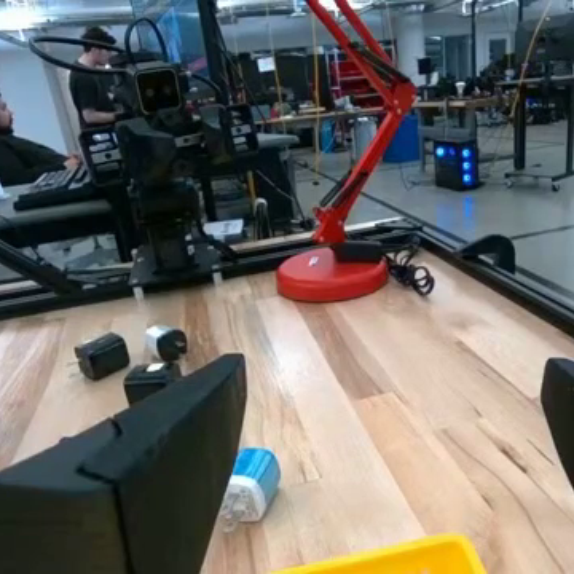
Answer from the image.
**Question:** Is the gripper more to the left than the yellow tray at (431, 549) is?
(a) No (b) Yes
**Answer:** b

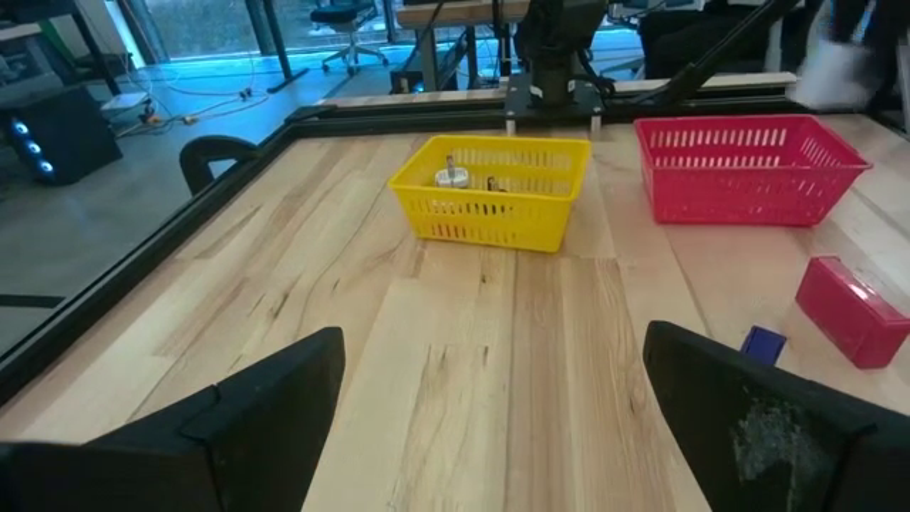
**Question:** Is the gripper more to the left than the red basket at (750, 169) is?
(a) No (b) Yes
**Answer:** b

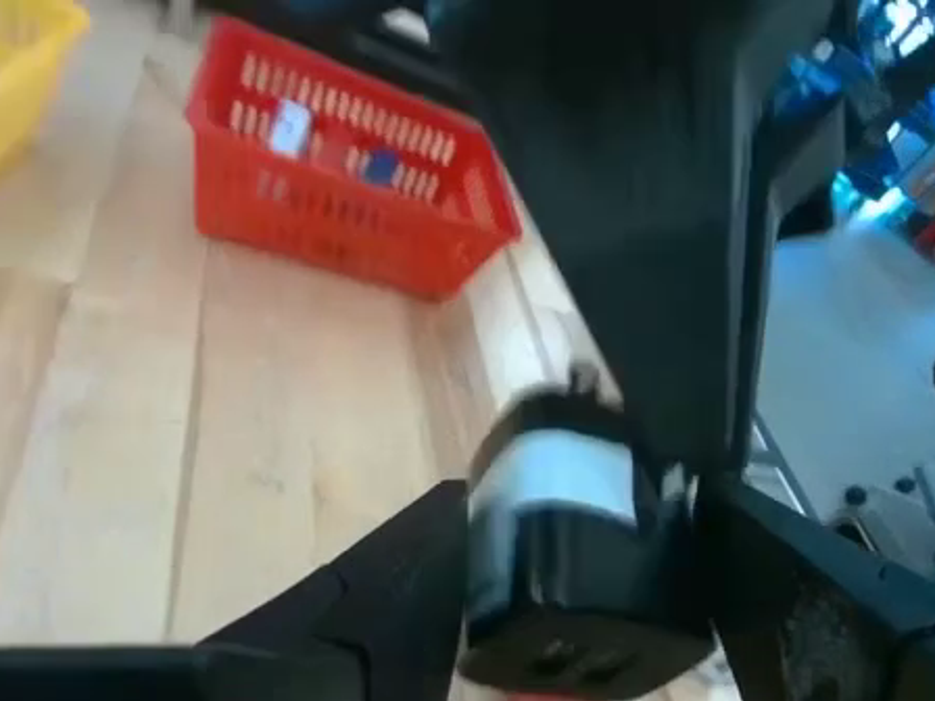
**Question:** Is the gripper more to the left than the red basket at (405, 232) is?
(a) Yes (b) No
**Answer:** b

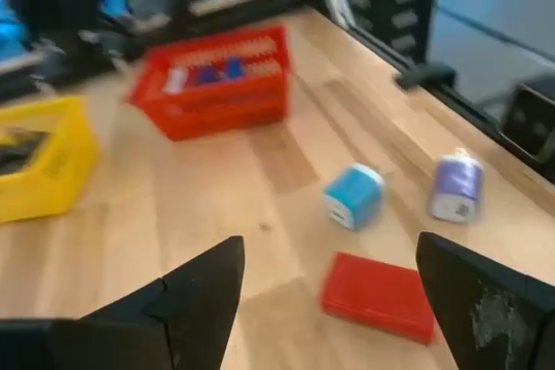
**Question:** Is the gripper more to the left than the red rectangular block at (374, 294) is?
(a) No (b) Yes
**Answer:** b

